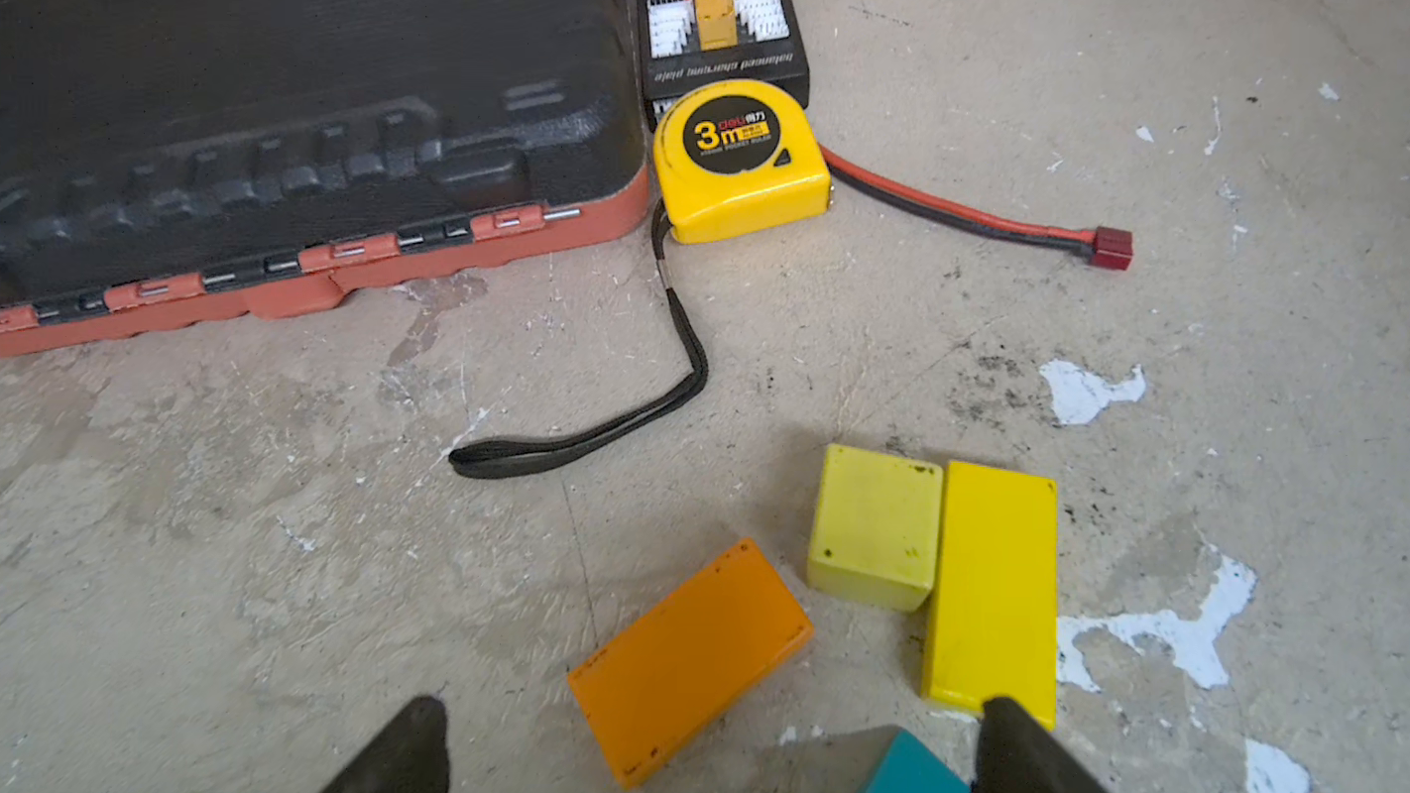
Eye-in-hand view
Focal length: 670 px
Quick one: tapping the yellow brick located at <994, 582> to move it farther from the orange brick located at <691, 663>. right or left side, as seen in the image?
[a] left [b] right
Answer:
a
If someone looked at this image through the back of the sheet, on which side of the orange brick located at <691, 663> would they see the yellow brick located at <994, 582>, right or left?
[a] right [b] left
Answer:
b
